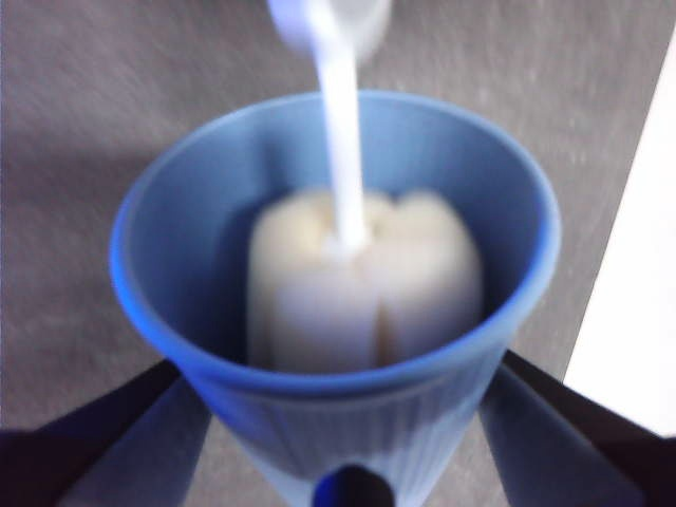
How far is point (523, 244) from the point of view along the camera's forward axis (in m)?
0.084

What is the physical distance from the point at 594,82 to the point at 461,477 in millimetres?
436

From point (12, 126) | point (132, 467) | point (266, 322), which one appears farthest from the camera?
point (12, 126)

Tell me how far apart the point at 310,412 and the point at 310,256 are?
5.0 centimetres

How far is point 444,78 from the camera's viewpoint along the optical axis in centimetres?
28.5

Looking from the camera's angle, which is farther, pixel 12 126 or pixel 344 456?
pixel 12 126

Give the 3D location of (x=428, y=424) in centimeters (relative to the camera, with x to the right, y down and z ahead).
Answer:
(1.3, 2.7, 7.4)

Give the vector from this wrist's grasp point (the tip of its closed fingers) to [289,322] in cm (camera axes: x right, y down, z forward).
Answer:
(-1.2, -1.1, -3.2)

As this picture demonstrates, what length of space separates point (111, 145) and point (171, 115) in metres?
0.024

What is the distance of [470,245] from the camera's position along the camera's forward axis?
10.6 cm

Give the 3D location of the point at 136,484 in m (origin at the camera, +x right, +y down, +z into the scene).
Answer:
(-0.038, 0.042, 0.087)

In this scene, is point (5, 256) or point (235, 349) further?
point (5, 256)

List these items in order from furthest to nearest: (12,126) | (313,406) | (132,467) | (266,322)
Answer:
(12,126) → (266,322) → (132,467) → (313,406)

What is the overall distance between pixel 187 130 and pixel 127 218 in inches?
4.35

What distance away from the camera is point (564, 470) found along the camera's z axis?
0.087 meters

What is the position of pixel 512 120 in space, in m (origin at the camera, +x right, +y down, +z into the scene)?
(0.127, -0.100, 0.365)

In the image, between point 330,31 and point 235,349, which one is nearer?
point 330,31

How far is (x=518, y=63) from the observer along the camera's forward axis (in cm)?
34.3

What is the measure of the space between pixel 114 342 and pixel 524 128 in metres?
0.333

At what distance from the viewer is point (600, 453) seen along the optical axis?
0.077 meters

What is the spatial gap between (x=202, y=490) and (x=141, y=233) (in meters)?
0.210

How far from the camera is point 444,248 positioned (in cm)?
10.7

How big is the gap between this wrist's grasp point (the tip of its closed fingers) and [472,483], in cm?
52.4

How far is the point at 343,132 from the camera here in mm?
105

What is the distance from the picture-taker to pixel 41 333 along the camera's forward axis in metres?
0.163

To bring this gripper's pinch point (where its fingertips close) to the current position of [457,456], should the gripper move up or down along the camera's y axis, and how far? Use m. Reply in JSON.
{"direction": "down", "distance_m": 0.191}

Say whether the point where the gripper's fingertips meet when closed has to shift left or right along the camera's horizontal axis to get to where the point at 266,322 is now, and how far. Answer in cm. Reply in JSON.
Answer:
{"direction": "left", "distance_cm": 1.8}
